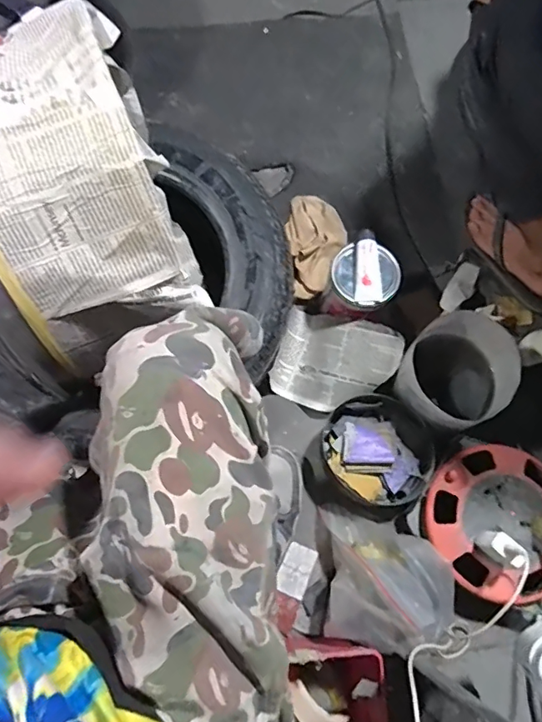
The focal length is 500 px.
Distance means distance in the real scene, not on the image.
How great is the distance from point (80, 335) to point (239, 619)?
1.041 ft

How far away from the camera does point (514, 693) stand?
0.711m

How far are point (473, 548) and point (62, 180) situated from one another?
2.121 feet

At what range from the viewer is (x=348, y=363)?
754 millimetres

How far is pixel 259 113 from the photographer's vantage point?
1028 mm

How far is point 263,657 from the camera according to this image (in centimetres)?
34.4

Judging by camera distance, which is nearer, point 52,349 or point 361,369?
point 52,349

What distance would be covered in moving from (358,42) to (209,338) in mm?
999

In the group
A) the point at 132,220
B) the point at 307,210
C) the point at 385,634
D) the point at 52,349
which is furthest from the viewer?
the point at 307,210

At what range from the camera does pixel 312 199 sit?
92.9 cm

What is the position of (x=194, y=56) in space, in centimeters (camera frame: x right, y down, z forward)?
(-16.3, -65.2, 106.2)

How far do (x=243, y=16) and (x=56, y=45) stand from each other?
937mm

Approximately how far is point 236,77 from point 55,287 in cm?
80.3

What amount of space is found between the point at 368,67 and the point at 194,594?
1093 mm

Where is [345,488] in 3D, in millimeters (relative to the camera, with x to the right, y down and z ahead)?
(107, 183, 709)

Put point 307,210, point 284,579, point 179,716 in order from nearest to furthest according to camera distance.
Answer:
point 179,716, point 284,579, point 307,210

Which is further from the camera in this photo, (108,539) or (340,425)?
(340,425)

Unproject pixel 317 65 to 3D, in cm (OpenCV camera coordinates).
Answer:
(9.9, -63.1, 105.9)

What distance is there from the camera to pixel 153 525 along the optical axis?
0.335 m

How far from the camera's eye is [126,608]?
35.1 centimetres

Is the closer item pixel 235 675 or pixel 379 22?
pixel 235 675

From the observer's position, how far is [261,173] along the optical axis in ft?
3.181

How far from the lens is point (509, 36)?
0.554m
